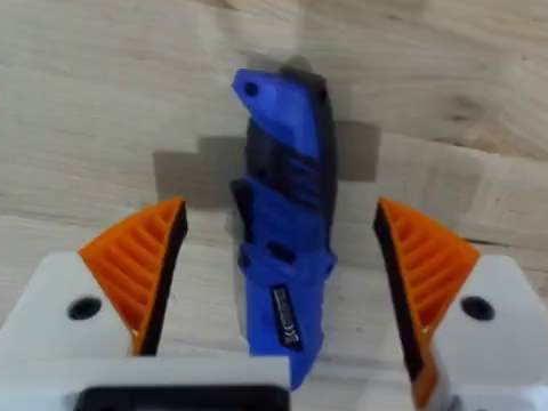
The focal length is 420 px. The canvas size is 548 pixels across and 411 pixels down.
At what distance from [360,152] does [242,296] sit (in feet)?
0.424

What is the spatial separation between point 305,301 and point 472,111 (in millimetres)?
141

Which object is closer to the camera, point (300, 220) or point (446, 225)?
point (300, 220)

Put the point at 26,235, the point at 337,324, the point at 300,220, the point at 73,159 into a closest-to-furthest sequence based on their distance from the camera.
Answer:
the point at 300,220
the point at 73,159
the point at 26,235
the point at 337,324

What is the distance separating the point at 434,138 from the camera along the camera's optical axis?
23.8cm

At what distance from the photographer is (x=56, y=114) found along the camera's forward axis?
229 millimetres

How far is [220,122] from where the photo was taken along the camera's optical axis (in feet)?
0.762

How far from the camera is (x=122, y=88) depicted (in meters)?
0.223

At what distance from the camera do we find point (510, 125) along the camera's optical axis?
0.771ft

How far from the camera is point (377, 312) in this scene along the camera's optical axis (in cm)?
30.0

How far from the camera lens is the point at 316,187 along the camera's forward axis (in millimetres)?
216

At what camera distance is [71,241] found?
0.269 metres

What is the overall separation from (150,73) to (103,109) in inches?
1.34

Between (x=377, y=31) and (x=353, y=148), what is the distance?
0.208 ft

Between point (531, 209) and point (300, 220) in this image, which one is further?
point (531, 209)

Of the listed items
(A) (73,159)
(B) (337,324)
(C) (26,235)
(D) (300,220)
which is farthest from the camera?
(B) (337,324)

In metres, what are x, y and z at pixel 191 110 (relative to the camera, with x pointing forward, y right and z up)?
(0.229, -0.046, 0.053)

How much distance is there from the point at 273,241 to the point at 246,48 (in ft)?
0.331

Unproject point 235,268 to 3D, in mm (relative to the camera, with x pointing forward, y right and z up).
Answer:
(281, -26, -43)

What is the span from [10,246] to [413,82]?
267 millimetres

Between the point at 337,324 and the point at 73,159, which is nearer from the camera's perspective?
the point at 73,159

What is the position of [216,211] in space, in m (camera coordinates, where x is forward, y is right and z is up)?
(0.259, -0.036, -0.004)

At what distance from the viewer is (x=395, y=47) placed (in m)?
0.215
